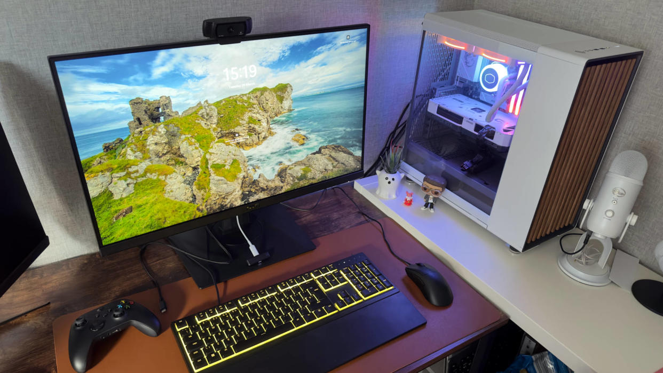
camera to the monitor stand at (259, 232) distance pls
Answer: 120.5 cm
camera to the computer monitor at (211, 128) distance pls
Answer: 100.9 cm
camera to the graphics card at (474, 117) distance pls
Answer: 120.2 cm
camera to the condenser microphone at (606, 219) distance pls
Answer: 107.6 cm
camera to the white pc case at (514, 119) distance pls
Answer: 115.2 cm
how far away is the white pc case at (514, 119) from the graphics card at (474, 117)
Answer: 8.8 cm
